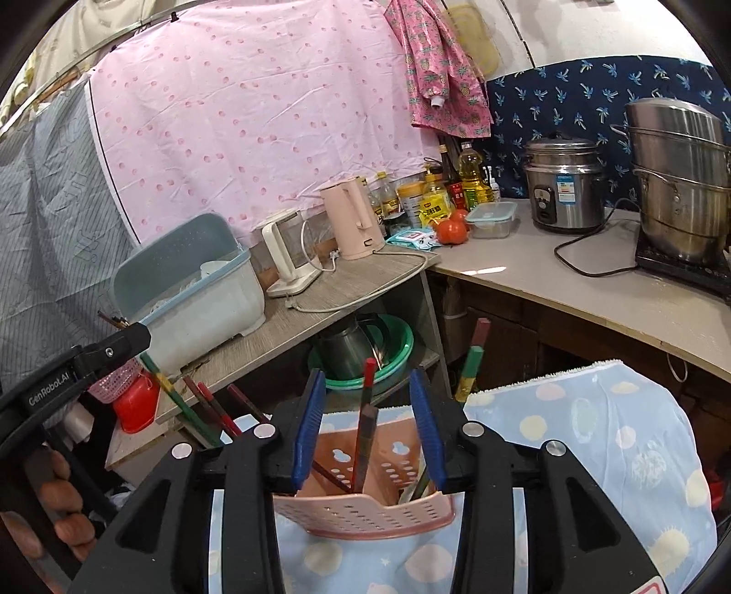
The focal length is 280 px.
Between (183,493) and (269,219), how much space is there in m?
0.787

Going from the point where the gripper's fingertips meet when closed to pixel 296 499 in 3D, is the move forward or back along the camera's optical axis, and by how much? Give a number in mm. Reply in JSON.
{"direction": "forward", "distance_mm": 48}

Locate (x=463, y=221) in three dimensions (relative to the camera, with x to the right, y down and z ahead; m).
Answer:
(0.290, -0.260, 0.794)

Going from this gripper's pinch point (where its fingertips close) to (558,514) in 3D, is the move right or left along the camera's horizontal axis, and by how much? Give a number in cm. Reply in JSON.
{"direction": "right", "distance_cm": 4.2}

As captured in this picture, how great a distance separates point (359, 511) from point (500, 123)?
1227 mm

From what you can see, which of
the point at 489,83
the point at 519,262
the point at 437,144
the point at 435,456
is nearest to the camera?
the point at 435,456

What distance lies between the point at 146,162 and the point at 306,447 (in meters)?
0.948

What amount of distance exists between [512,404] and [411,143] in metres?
1.055

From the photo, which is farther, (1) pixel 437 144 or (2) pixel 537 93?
(1) pixel 437 144

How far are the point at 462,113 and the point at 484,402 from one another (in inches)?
42.18

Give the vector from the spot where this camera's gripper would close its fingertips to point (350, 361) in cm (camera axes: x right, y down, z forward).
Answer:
(-5.2, 12.3, 70.6)

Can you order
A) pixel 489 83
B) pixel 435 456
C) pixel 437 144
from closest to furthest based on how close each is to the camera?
pixel 435 456 → pixel 489 83 → pixel 437 144

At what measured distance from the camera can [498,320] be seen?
0.787 meters

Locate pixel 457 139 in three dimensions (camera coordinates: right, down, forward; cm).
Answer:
(36.6, -68.8, 97.4)

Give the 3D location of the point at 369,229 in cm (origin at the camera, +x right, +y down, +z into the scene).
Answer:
(0.5, -23.9, 84.1)

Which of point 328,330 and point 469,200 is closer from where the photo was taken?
point 328,330

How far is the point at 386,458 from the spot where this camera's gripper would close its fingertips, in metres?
0.162

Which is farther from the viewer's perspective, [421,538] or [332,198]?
[332,198]

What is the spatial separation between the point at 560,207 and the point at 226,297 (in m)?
0.868

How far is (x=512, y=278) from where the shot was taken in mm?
554

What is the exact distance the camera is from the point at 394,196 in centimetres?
100.0

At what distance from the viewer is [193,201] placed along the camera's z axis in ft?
2.270

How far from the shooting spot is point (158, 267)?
652 millimetres

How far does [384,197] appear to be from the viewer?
3.311 feet

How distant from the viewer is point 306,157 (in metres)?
0.836

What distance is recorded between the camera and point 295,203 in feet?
2.858

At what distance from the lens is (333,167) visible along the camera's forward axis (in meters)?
0.896
